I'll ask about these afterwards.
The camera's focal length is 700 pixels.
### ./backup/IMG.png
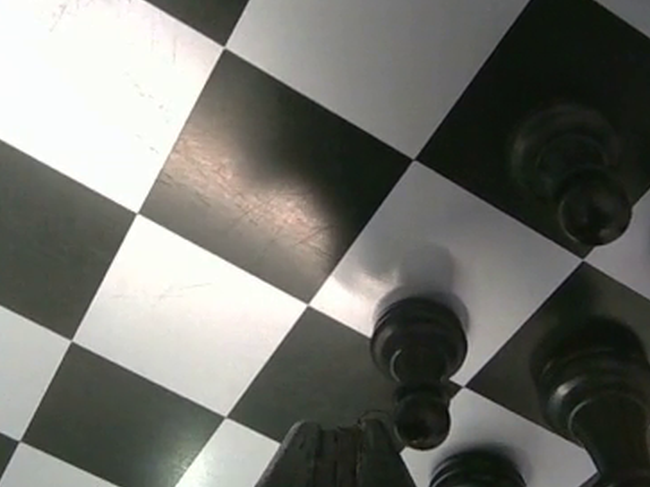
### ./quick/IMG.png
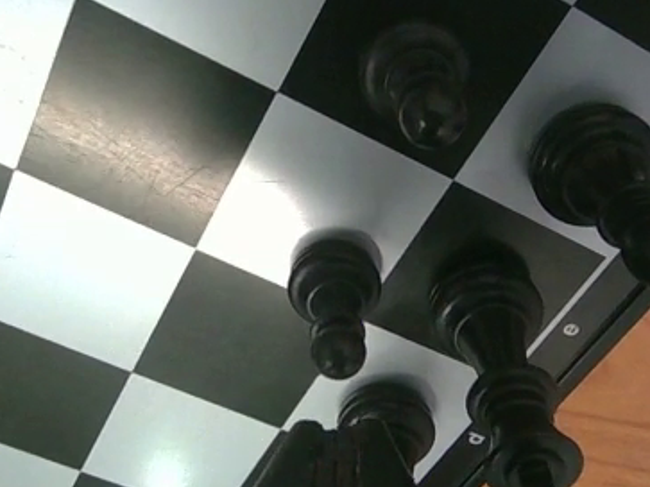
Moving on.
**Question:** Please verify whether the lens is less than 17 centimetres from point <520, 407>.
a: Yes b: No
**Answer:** a

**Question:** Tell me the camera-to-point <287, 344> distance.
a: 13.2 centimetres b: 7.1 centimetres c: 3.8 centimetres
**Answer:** a

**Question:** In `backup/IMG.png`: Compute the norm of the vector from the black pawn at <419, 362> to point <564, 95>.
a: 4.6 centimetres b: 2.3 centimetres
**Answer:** a

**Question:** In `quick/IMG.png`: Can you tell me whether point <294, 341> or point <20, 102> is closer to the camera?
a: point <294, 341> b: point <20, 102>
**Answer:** b

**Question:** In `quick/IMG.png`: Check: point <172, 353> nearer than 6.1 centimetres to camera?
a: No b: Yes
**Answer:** a

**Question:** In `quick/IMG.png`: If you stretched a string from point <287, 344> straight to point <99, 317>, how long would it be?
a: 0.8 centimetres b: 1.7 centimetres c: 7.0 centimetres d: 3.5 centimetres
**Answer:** d

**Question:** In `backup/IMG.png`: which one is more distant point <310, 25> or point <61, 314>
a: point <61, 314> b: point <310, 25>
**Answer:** a

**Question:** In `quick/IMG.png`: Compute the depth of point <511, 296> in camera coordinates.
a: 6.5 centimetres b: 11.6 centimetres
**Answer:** b

